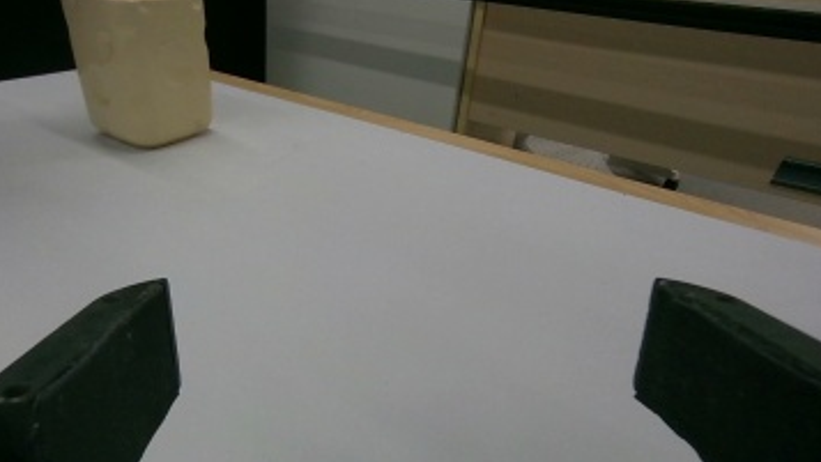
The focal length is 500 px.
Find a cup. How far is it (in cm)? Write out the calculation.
Location: (143, 63)
Endpoints: (77, 68), (210, 68)
Size in the image = 210 - 77 = 133 px
Actual size ≈ 10.0 cm
Distance = focal length * actual size / size in the image = 500 * 10.0 / 133 = 37.6 cm
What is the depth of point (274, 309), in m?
0.242
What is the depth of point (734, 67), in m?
1.122
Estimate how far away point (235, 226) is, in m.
0.306
